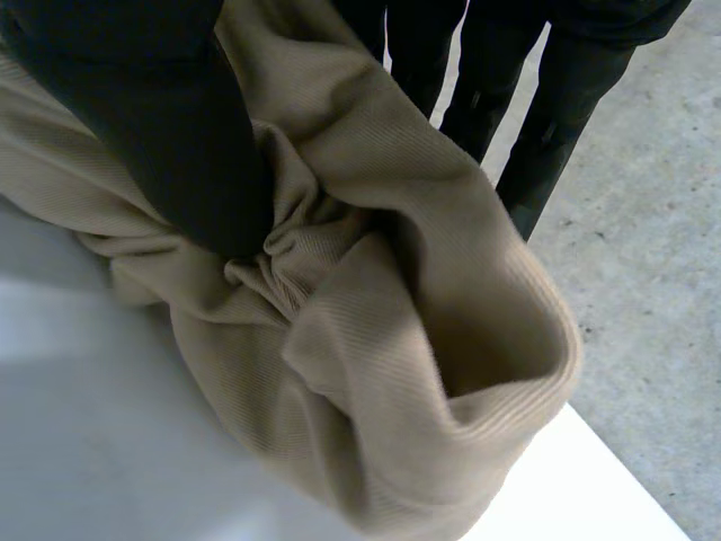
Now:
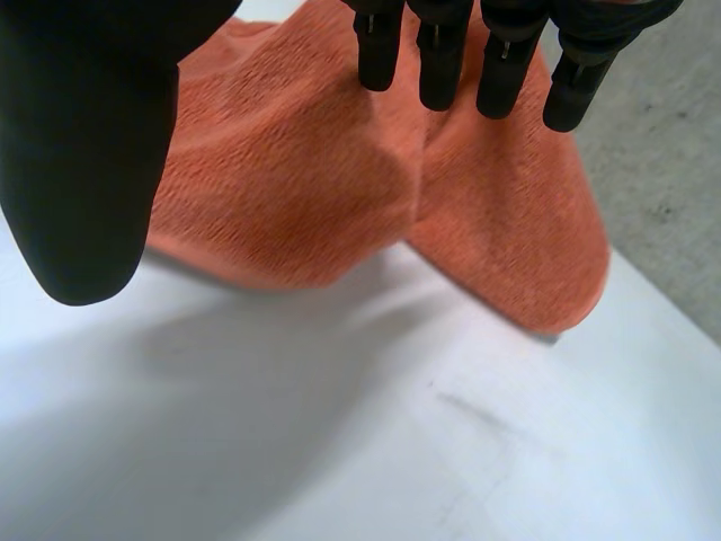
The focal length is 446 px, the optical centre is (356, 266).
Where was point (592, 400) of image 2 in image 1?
out of view
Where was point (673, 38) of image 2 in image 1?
[589, 162]
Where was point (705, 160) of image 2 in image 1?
[622, 282]
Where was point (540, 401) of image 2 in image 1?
out of view
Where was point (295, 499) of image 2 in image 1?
out of view
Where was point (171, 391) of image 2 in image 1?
out of view
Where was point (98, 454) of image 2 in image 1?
out of view
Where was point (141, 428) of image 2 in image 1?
out of view
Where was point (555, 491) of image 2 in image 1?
out of view
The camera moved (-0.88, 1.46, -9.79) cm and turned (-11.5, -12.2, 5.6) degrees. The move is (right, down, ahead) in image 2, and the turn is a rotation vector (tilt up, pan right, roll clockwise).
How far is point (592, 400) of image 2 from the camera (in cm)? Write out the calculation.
Same point in image 1: out of view, so can't triangulate
Depth by eye ~ 27.7 cm
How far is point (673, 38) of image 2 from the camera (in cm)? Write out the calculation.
Same point in image 1: (589, 162)
Lens distortion: small
Without the rotation = (589, 162) rotated by (11.5, 12.2, -5.6) degrees = (736, 1)
Disparity in x = 736 - 673 = 63 px
Pixels from centre = 736 - 356 = 380 px
Depth = (focal length * move right - pixels from centre * move ahead) / disparity = (446 * (-0.88) - 380 * (-9.79)) / 63 = (-392.48 - (-3720.2)) / 63 = 3327.72 / 63 = 52.8 cm
